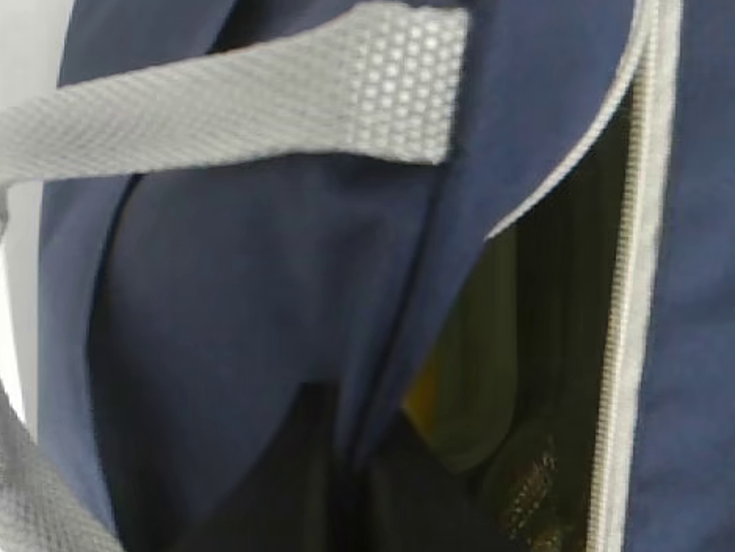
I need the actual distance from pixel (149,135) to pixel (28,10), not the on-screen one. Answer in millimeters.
214 millimeters
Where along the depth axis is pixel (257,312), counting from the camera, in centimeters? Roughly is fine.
11 centimeters
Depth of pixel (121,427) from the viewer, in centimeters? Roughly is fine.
13 centimeters
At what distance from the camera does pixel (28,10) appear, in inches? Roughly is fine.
11 inches
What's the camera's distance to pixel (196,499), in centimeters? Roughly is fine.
12 centimeters
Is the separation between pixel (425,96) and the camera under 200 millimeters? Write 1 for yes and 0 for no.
1
